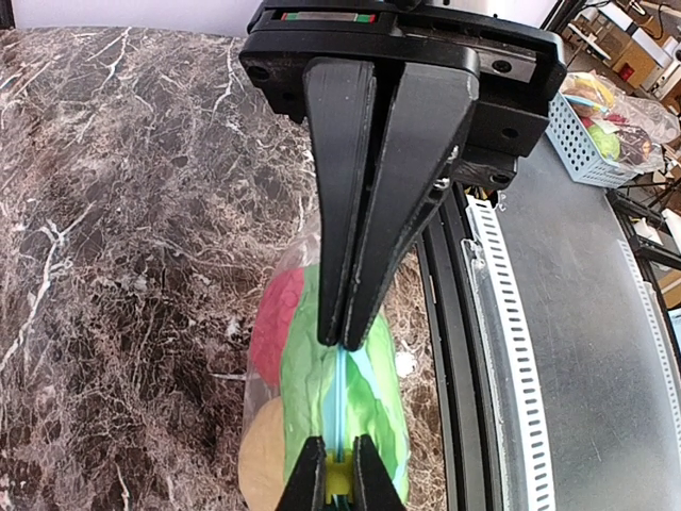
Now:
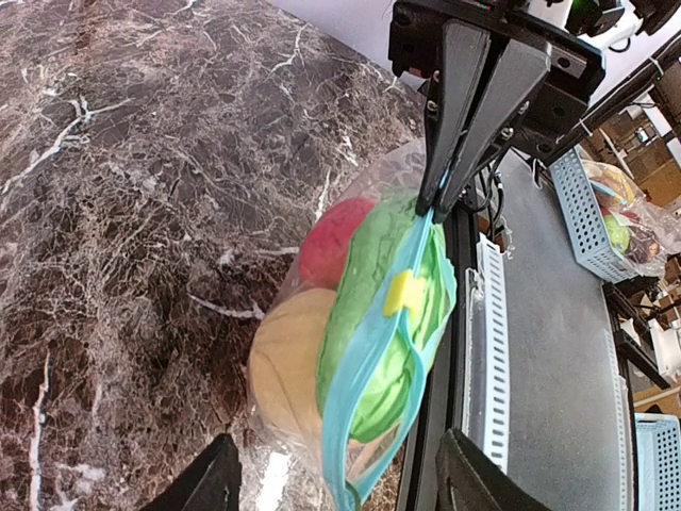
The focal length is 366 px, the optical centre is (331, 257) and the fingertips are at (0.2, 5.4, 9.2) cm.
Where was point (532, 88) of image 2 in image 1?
[456, 131]
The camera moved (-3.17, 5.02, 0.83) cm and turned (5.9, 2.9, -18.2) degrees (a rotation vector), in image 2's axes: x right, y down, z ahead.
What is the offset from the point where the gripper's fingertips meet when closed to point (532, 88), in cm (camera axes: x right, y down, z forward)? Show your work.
Same point in image 1: (456, 131)
Lens distortion: too large to triangulate
Estimated depth ≈ 11.6 cm
Right of the camera ≈ 7.8 cm
Down from the camera ≈ -6.5 cm
Offset = (right, down, depth) - fingertips = (7.8, -6.5, 11.6) - (0.2, 5.4, 9.2) = (7.6, -11.9, 2.4) cm
Would closing now pinch that exact spot? no
